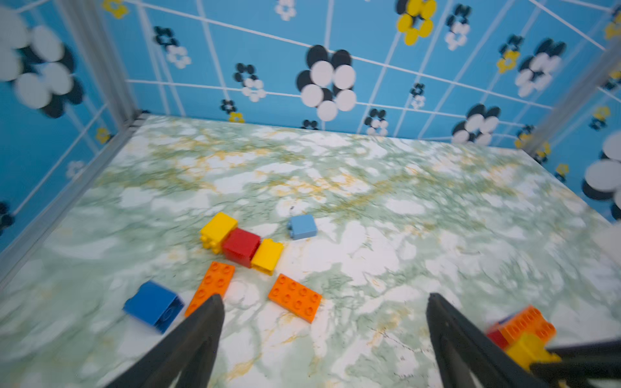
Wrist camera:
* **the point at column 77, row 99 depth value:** 39.5 cm
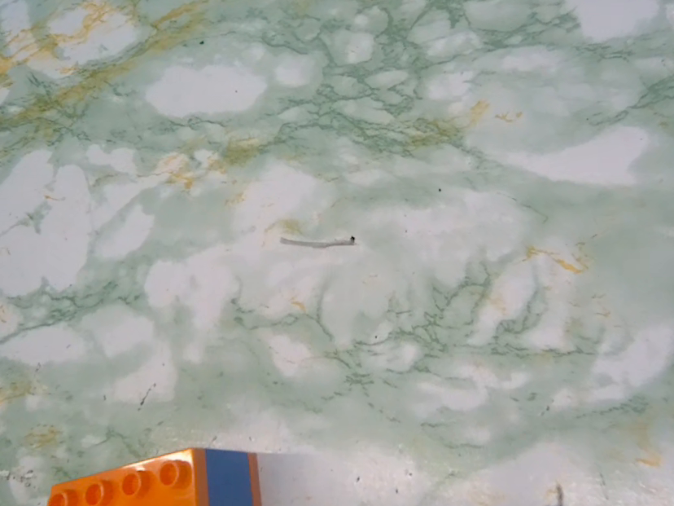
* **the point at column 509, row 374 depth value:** 24.4 cm
